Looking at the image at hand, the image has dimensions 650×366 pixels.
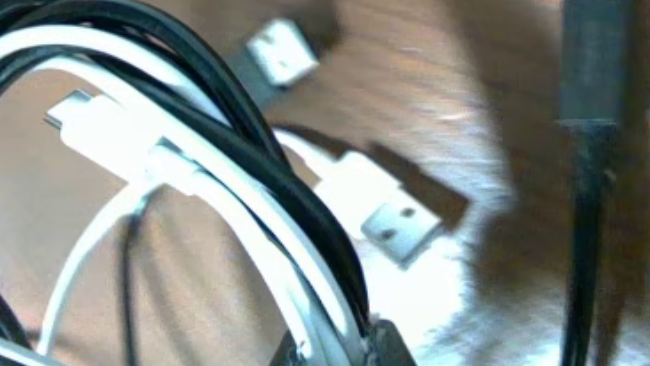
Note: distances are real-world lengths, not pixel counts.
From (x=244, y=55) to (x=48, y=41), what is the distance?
5.7 centimetres

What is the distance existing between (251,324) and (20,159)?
5.35 inches

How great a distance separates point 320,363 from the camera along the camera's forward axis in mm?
80

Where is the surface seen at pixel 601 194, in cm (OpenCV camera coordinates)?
(4.6, 0.2, 9.6)

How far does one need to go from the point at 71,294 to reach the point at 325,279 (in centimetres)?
17.0

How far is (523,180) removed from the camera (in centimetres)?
10.4

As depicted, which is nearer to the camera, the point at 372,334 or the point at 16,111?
the point at 372,334

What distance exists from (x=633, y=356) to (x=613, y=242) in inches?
0.76

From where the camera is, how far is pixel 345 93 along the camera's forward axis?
0.414 ft

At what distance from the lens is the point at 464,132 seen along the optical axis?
110mm

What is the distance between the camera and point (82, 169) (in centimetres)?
20.0

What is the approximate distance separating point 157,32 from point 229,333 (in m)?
0.096

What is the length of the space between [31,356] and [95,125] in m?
0.062

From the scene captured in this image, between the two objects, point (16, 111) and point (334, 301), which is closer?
point (334, 301)

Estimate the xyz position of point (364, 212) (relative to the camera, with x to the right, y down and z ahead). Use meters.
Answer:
(0.009, 0.006, 0.126)

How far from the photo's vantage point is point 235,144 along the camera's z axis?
84 mm

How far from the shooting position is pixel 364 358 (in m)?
0.080

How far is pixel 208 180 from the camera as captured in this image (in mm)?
82

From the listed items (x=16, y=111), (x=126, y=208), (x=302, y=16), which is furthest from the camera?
(x=16, y=111)

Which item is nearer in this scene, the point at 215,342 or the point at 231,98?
the point at 231,98

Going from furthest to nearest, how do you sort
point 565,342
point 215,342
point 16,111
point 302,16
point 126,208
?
point 16,111
point 126,208
point 215,342
point 302,16
point 565,342

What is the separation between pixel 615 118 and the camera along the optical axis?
0.092 m

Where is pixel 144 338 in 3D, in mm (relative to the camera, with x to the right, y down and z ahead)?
(-59, 51, 189)
